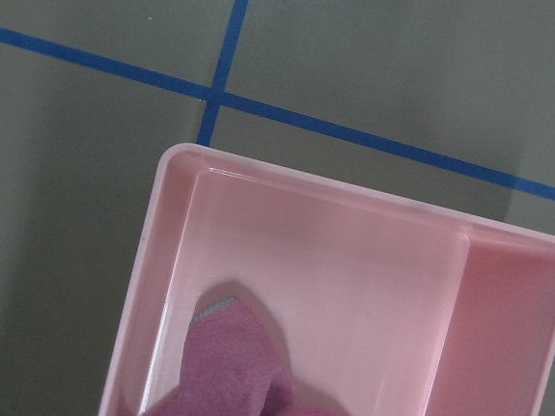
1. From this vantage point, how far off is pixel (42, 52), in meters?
0.318 m.
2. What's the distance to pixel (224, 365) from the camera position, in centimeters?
30.4 cm.
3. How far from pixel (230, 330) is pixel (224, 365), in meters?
0.023 m.
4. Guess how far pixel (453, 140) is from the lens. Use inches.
13.7 in.
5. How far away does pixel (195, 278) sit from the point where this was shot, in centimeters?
33.9 cm.
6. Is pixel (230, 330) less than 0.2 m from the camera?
No.
